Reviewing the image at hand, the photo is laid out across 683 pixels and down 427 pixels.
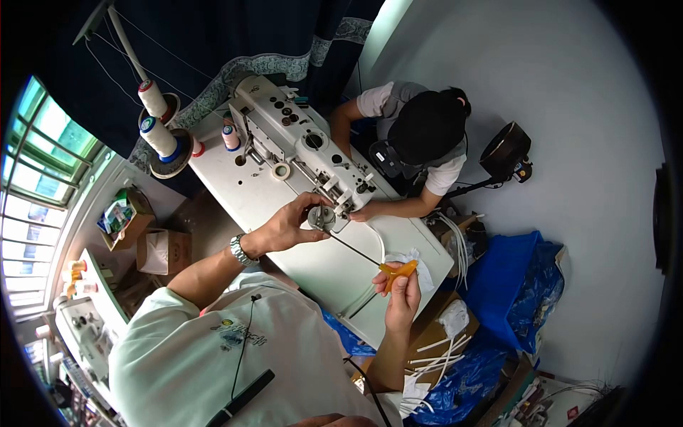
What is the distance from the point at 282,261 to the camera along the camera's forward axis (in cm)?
71.5

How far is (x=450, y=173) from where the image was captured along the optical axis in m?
0.696

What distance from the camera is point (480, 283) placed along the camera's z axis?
1258 mm

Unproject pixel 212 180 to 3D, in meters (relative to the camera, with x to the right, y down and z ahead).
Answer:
(-0.454, -0.144, 0.700)

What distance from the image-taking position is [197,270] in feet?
1.072

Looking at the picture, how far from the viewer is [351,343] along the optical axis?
3.658ft

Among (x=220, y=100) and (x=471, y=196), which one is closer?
(x=220, y=100)

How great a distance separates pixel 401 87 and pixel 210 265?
74.4 cm

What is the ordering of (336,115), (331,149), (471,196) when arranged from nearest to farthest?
(331,149)
(336,115)
(471,196)

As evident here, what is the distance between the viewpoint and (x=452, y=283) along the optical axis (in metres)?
1.282

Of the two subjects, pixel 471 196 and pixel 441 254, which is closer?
pixel 441 254

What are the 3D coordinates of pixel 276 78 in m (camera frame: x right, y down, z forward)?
(-0.260, -0.612, 0.779)

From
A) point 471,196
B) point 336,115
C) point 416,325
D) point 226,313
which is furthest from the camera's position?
point 471,196

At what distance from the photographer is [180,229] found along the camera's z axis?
49.53 inches

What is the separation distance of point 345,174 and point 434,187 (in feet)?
1.280

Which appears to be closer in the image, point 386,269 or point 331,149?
point 386,269

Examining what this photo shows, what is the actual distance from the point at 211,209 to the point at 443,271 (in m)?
1.477

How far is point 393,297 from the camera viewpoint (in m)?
0.339

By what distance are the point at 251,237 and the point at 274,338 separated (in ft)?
0.570

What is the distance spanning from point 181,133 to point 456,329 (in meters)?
1.392

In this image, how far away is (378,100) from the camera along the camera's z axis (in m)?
0.668

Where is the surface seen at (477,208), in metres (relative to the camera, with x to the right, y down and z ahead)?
(1.026, -0.082, 1.359)

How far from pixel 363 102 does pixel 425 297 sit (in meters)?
0.804
